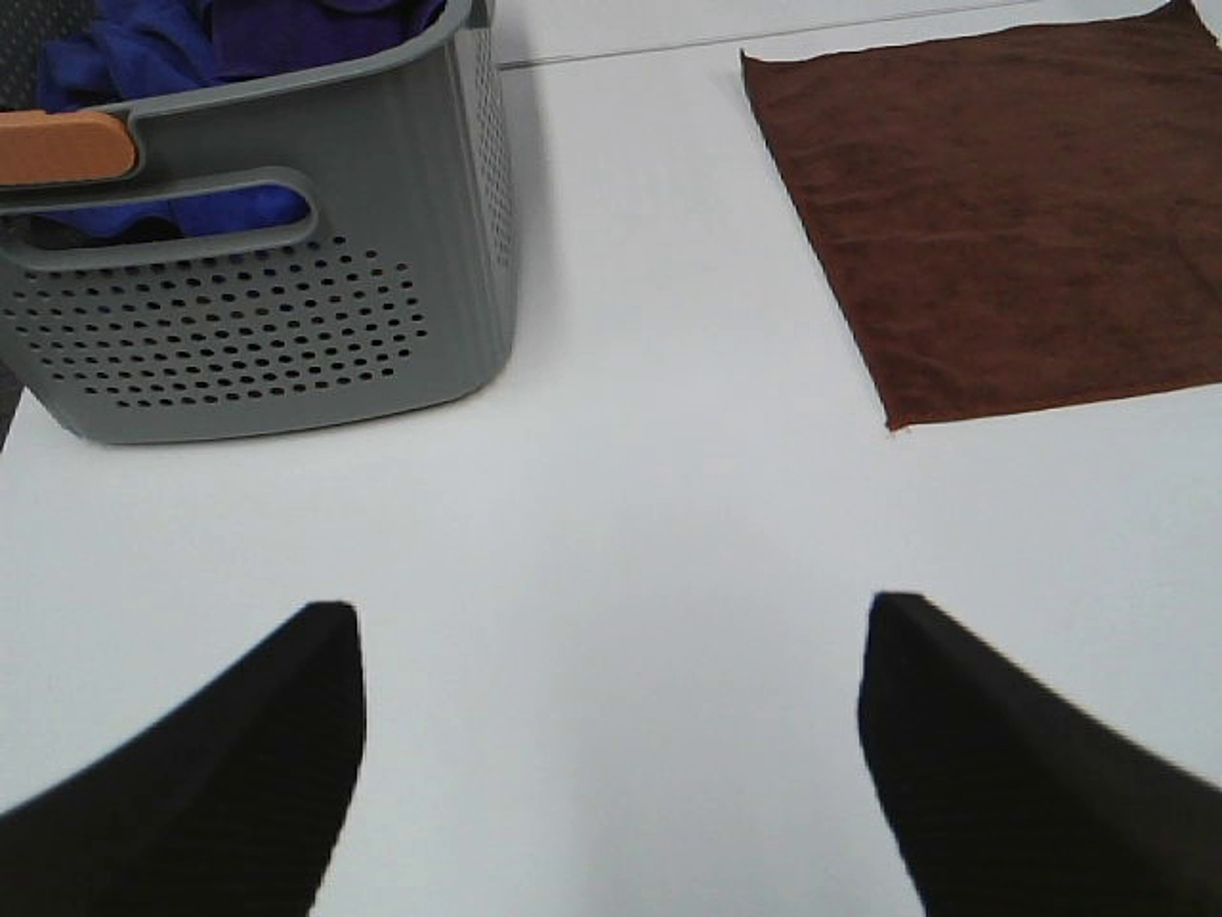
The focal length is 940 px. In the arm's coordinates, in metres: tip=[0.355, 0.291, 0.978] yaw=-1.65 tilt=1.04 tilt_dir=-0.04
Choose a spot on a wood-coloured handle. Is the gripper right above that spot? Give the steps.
Wood-coloured handle: pixel (58, 146)
Where the gripper would land: below the image
Gap right in the image ≈ -0.190 m
Gap up in the image ≈ 0.226 m
Image right, in the arm's axes = (cos(yaw), sin(yaw)) = (cos(-1.65), sin(-1.65)) = (-0.079, -0.997)
Image up, in the arm's axes = (-sin(yaw), cos(yaw)) = (0.997, -0.079)
Move = gap right * image right + gap up * image up = -0.190 * (-0.079, -0.997) + 0.226 * (0.997, -0.079) = (0.240, 0.172) m
Target = tip + move = (0.355, 0.291) + (0.240, 0.172) = (0.595, 0.463) m
Distance to move = sqrt(0.240^2 + 0.172^2) = 0.295 m
Lined up (within 0.02 m)? 0.295 >= 0.02, so no
